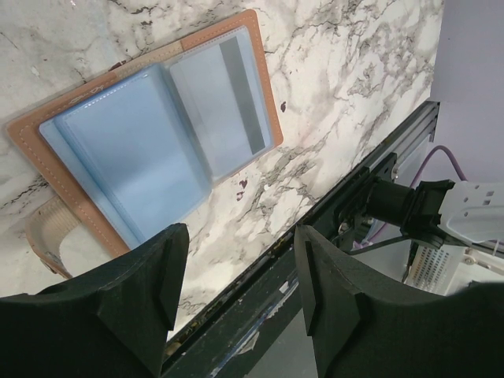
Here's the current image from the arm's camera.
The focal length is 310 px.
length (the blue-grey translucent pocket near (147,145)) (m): 0.132
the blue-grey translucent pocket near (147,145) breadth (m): 0.093
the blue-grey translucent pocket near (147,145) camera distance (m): 0.178
